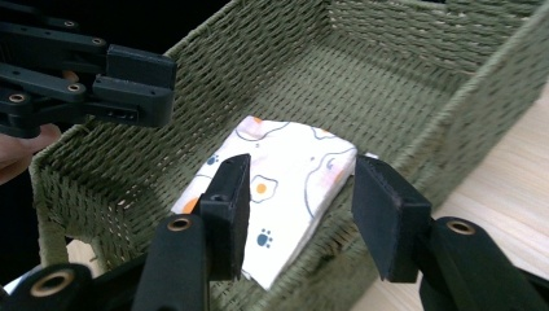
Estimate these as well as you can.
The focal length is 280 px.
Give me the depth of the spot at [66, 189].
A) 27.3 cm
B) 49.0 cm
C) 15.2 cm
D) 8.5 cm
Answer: A
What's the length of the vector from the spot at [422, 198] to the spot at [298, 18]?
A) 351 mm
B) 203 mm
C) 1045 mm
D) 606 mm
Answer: A
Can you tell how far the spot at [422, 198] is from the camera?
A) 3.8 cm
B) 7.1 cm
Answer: B
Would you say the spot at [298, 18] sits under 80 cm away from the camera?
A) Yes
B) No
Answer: A
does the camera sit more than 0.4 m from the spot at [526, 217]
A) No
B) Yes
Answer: A
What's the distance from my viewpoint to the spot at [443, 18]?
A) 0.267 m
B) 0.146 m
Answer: A
